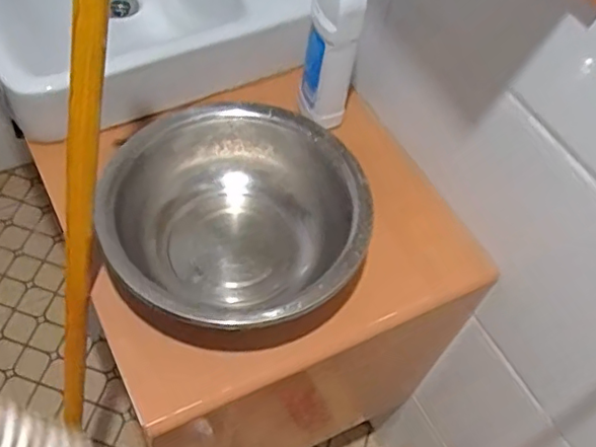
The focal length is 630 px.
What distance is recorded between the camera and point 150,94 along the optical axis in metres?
0.831

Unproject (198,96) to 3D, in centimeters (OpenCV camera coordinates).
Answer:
(-13.9, -17.4, 86.8)

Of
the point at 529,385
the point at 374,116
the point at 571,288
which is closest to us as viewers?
the point at 571,288

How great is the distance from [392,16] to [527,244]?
0.331 m

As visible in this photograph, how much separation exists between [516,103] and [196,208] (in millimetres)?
372

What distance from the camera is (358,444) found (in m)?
1.289

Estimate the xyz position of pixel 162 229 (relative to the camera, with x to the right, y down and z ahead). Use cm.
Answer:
(-16.7, 0.8, 75.8)

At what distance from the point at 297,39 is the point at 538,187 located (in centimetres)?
37.5

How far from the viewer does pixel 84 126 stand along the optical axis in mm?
538

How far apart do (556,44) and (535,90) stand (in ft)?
0.163

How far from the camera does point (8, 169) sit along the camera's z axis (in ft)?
5.228

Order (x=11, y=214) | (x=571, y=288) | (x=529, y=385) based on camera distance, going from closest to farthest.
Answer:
(x=571, y=288) → (x=529, y=385) → (x=11, y=214)

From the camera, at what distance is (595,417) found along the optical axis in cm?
69.6

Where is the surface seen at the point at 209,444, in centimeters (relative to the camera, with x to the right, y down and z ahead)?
(-13.5, 33.6, 92.4)

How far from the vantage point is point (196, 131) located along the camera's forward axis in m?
0.748

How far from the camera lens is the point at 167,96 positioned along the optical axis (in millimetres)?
847

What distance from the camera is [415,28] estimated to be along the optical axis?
86.3cm

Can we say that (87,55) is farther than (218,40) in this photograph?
No

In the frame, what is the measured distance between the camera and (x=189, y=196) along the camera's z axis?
2.503 ft

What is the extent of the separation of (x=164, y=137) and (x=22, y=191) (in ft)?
3.355

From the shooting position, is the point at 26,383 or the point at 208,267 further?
the point at 208,267

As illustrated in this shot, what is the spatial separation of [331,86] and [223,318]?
35.4cm

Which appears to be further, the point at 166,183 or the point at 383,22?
the point at 383,22
